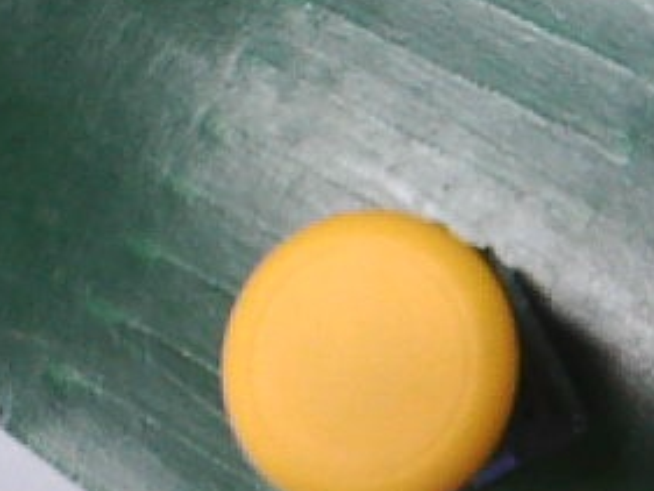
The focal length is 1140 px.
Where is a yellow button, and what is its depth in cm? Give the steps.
Location: (368, 347)
Endpoints: (224, 366), (517, 366)
Apparent size = 517 - 224 = 293 px
Actual size ~ 3.7 cm
Depth = focal length * actual size / apparent size = 1140 * 3.7 / 293 = 14.4 cm
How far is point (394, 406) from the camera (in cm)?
13.6
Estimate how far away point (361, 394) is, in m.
0.137
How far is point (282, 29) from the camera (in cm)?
22.8
